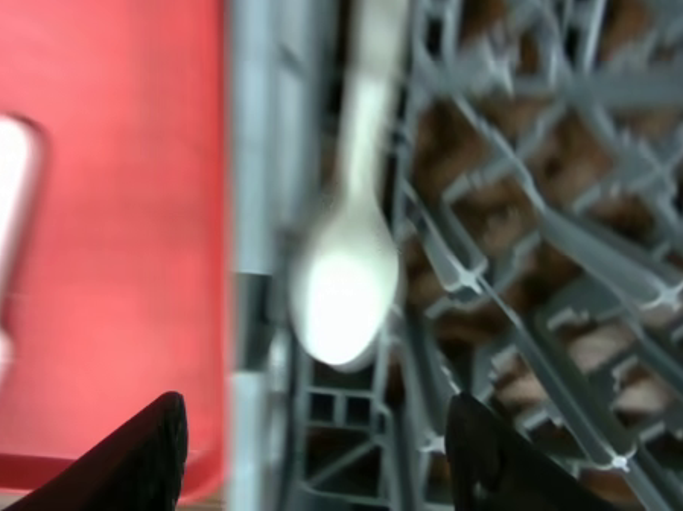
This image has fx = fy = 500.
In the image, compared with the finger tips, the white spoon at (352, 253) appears higher.
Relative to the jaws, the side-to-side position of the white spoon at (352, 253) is 1.2 cm to the right.
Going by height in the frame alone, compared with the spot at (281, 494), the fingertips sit higher.
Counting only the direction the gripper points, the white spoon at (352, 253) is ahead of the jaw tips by 7.8 cm.
